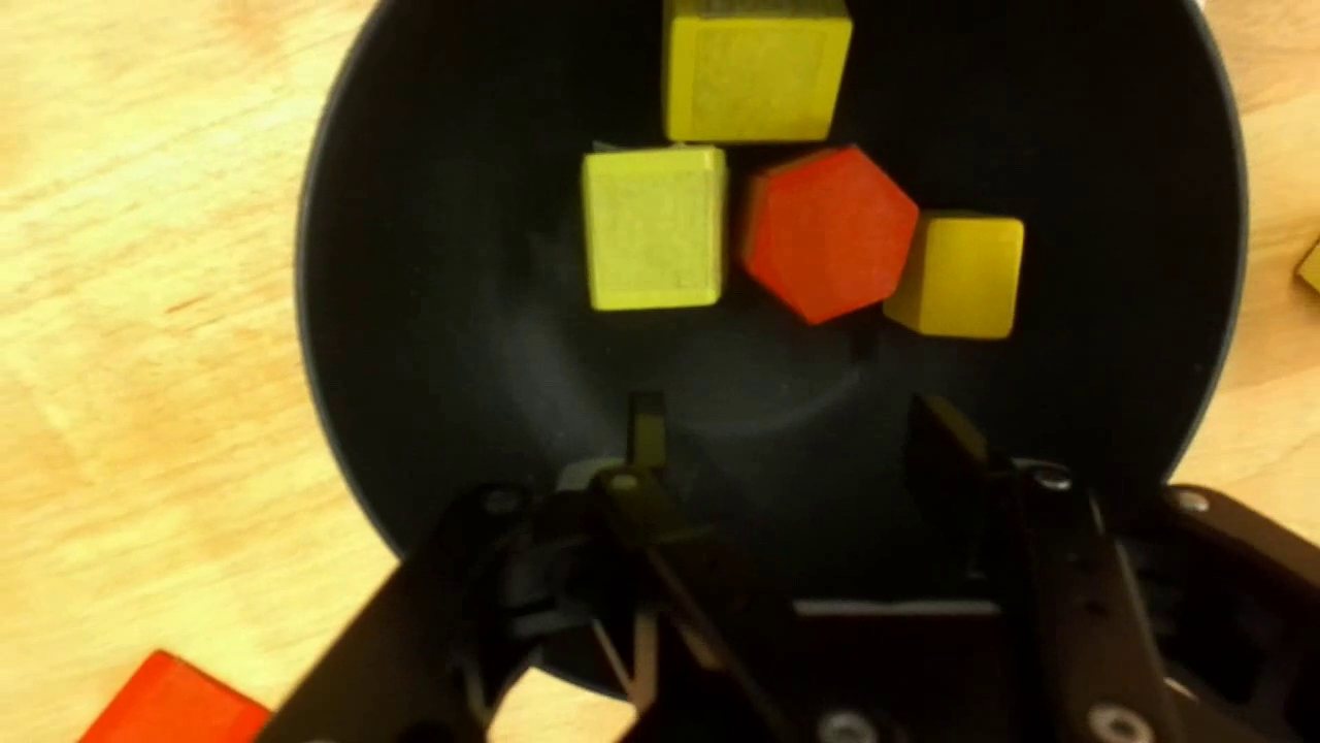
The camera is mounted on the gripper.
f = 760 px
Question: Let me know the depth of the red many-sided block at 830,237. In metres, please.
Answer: 0.169 metres

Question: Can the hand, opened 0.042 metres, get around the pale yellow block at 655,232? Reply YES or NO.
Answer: YES

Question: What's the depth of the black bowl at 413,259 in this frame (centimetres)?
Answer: 16.5 centimetres

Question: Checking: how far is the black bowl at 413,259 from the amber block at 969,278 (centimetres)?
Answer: 12.4 centimetres

